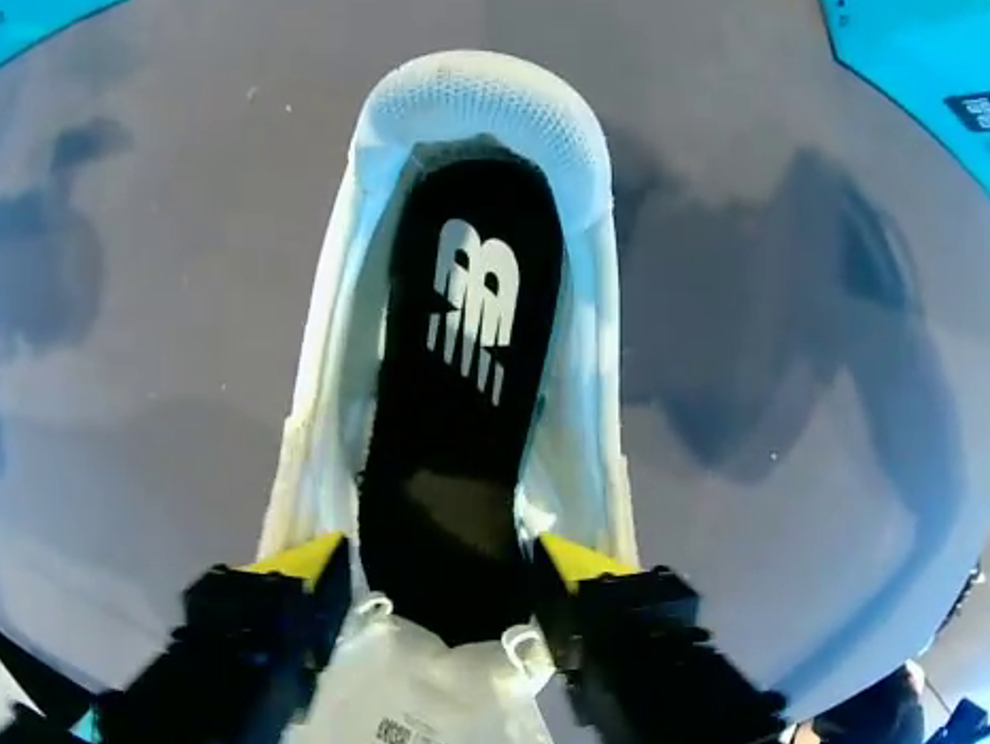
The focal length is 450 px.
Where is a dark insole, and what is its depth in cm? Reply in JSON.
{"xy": [476, 268], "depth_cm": 14.0}
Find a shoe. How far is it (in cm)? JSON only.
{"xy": [451, 428], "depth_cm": 15.3}
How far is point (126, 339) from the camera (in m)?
0.191
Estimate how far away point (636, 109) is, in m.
0.158
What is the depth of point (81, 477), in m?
0.216
